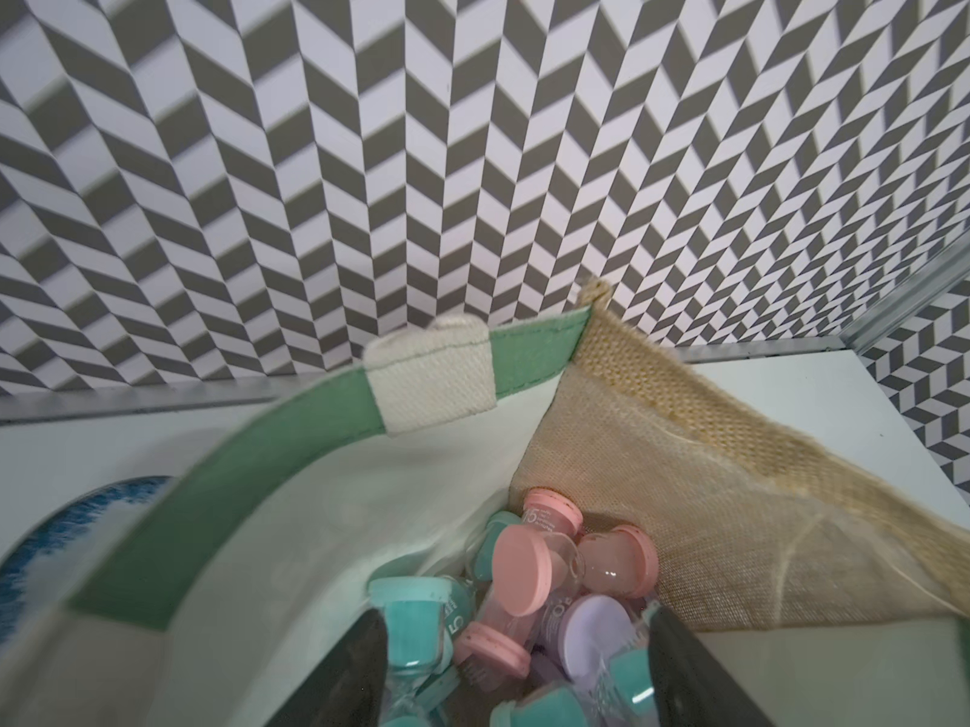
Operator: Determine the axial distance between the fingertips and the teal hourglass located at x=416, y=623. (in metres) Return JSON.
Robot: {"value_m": 0.069}
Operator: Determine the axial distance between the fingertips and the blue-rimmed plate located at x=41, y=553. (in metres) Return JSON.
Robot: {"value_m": 0.108}
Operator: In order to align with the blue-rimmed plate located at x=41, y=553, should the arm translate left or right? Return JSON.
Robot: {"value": "left"}
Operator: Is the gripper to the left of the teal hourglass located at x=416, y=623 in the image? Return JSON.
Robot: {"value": false}
